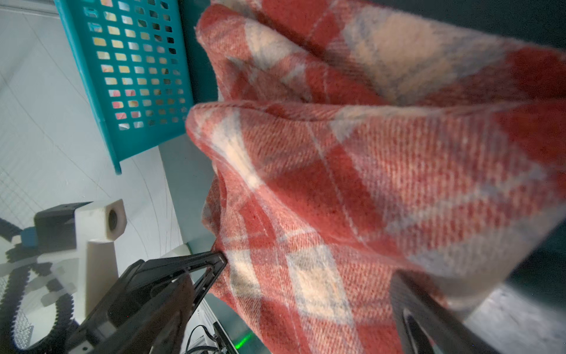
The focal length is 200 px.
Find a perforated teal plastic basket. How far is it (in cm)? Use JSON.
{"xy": [124, 36], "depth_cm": 19.9}
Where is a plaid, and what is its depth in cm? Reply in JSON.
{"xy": [409, 96], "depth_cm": 8.7}
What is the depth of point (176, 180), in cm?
49.3
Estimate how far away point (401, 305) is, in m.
0.083
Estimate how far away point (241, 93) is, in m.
0.139
